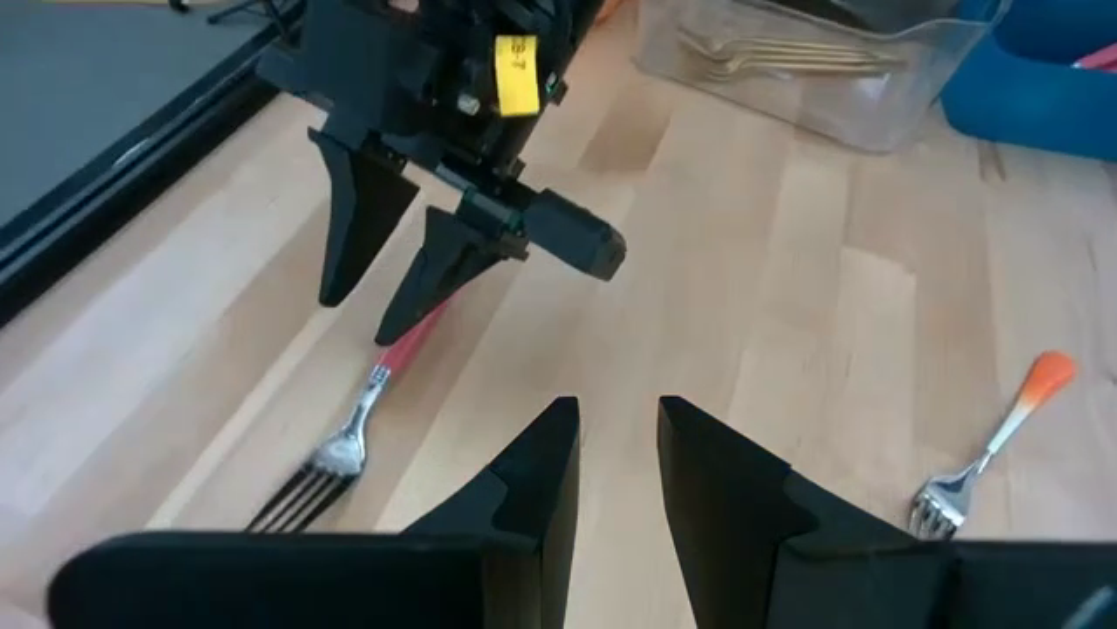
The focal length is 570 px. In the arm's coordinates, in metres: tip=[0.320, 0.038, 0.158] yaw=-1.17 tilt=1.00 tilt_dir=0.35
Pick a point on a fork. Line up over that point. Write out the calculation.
Fork: pixel (939, 505)
Spot straight below the gripper: (560, 600)
Error right in the image ~ 0.183 m
Error up in the image ~ 0.041 m
Image right, in the arm's axes = (cos(yaw), sin(yaw)) = (cos(-1.17), sin(-1.17)) = (0.390, -0.921)
Image up, in the arm's axes = (-sin(yaw), cos(yaw)) = (0.921, 0.390)
Move = error right * image right + error up * image up = 0.183 * (0.390, -0.921) + 0.041 * (0.921, 0.390) = (0.109, -0.153) m
Goal = tip + move = (0.320, 0.038) + (0.109, -0.153) = (0.429, -0.115) m
Length of the move = sqrt(0.109**2 + (-0.153)**2) = 0.188 m
Lined up already (within 0.02 m)? 0.188 >= 0.02, so no
